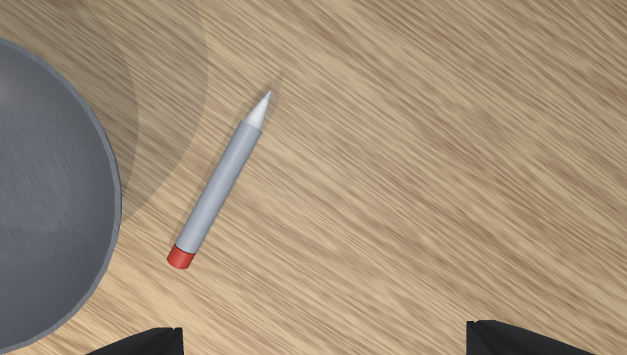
### What distance separates the marker near 218,186 from the camera? Give it in centimeters. Digits only.
24.3

### If I want the fingers aimed exactly at the marker near 218,186, how do I shift them without going forward? Give it in centimeters.
left by 6.3 and up by 2.8

### To get my fingers lined up with the spot at pixel 152,327, which way and how far do I move sideways? Give it in centimeters.
left by 11.3

### Is my hand nearer to the spot at pixel 266,317 or to the spot at pixel 88,330?
spot at pixel 266,317

